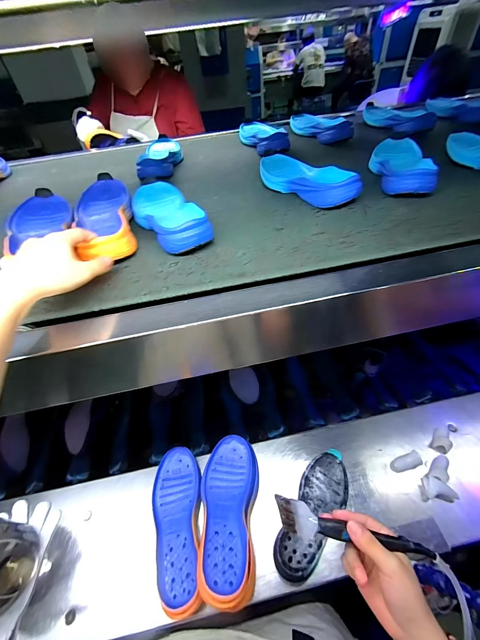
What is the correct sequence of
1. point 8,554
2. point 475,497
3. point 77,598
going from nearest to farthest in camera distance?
point 8,554, point 475,497, point 77,598

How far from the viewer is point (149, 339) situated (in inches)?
28.47

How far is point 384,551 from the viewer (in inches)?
11.33

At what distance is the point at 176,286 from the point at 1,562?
0.553 meters

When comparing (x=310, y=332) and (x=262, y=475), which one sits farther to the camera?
(x=310, y=332)

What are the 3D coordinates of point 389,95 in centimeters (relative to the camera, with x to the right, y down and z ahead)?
(61.1, -91.8, 112.1)

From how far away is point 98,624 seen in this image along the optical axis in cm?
56.2

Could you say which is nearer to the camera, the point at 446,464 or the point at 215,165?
the point at 446,464

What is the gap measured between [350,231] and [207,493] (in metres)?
0.500

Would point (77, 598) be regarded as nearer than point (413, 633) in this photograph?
No

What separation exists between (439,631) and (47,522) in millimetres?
617

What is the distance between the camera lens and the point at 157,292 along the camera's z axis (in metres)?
0.337

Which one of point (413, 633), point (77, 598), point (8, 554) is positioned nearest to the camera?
point (413, 633)

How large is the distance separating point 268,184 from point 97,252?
0.328 meters

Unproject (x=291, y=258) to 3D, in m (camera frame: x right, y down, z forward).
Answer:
(0.067, -0.080, 0.357)

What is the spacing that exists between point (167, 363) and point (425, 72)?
1250mm

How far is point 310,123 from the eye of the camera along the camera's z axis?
710 millimetres

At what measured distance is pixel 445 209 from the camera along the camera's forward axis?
0.414 meters

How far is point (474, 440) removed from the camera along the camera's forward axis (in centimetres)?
57.4

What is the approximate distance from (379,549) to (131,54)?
4.898 feet

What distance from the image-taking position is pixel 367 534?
0.299 m

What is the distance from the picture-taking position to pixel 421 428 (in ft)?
1.956

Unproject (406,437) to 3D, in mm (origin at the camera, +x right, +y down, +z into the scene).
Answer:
(357, 252, 590)
